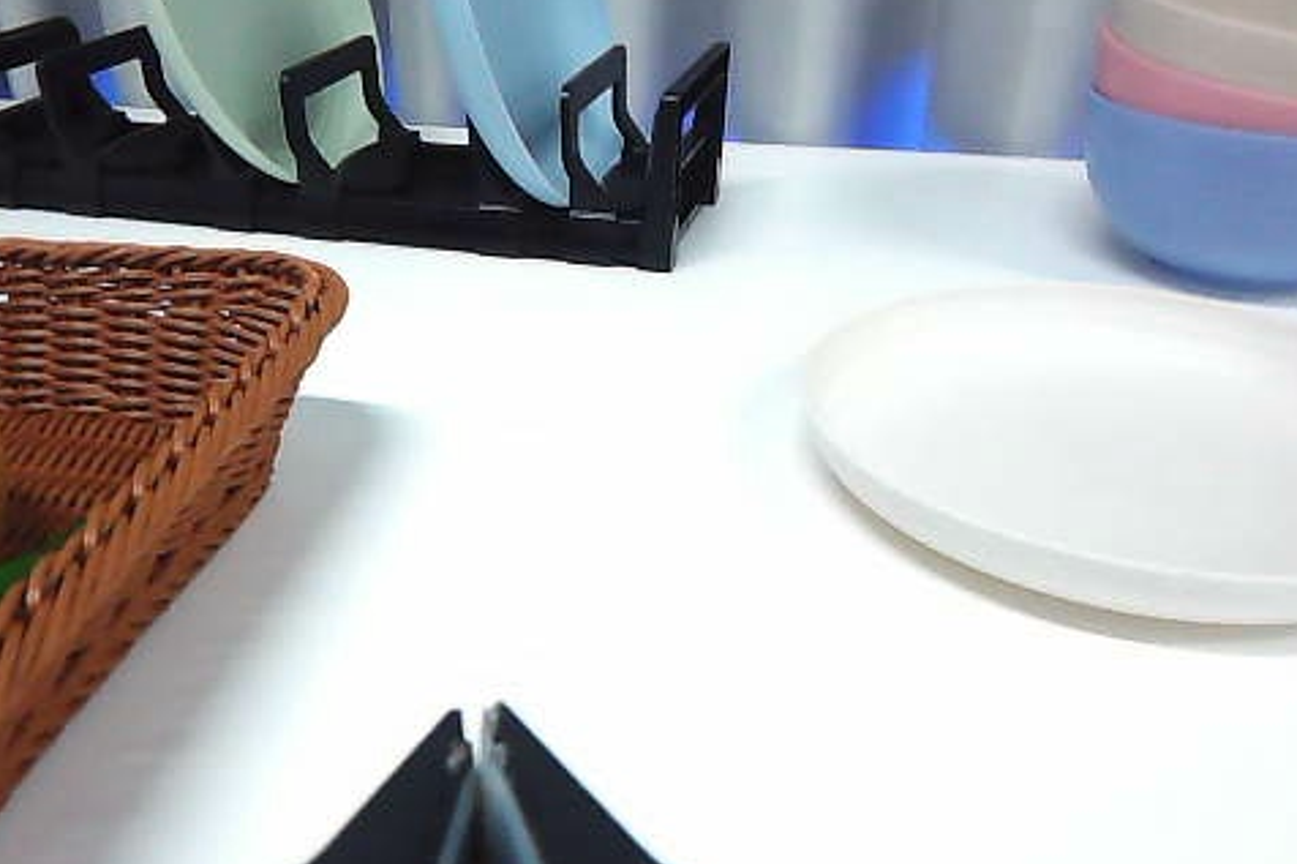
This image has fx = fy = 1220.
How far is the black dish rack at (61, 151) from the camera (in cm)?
62.9
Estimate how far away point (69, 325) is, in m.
0.416
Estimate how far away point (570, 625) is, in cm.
33.4
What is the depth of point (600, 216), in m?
0.568
